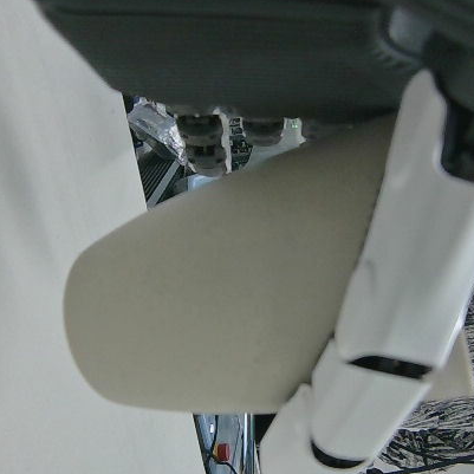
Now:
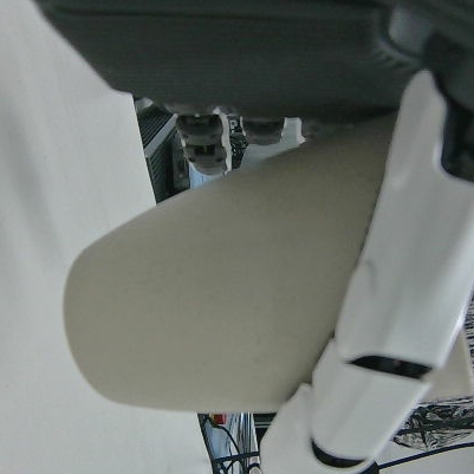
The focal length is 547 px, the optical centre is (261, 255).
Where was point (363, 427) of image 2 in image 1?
on the gripper
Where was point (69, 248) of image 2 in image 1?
hidden
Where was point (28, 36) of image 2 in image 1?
[41, 126]
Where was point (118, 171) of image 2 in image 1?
hidden
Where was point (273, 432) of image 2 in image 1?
on the gripper
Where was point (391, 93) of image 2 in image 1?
on the gripper
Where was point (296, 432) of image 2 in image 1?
on the gripper
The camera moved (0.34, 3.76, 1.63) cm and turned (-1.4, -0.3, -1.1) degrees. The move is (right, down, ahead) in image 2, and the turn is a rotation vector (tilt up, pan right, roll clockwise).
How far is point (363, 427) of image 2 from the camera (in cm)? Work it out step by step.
Same point in image 1: it moves with the camera, so can't triangulate
Depth by eye ≈ 10.2 cm
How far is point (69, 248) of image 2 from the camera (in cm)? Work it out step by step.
Same point in image 1: hidden, so can't triangulate
Depth by eye ≈ 34.8 cm
